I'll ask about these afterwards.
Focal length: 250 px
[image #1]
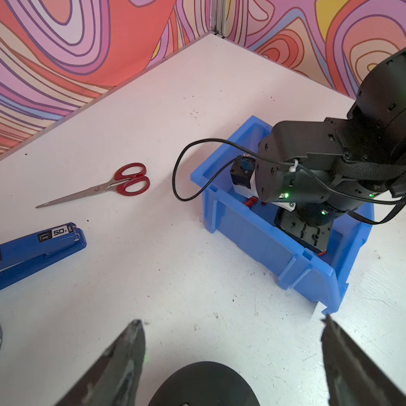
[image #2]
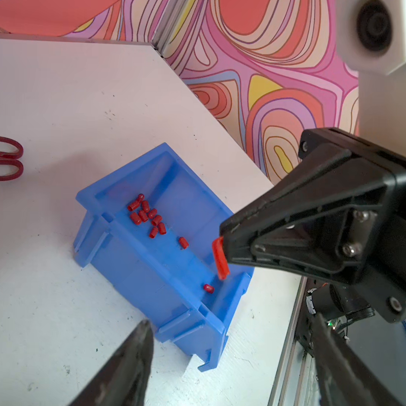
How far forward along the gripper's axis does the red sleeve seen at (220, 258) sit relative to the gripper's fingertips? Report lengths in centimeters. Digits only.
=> 3.5
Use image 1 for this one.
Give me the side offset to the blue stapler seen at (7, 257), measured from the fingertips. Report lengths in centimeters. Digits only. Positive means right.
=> -28.1
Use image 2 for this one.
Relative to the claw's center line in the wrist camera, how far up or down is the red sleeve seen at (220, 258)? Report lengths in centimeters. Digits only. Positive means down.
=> -0.4
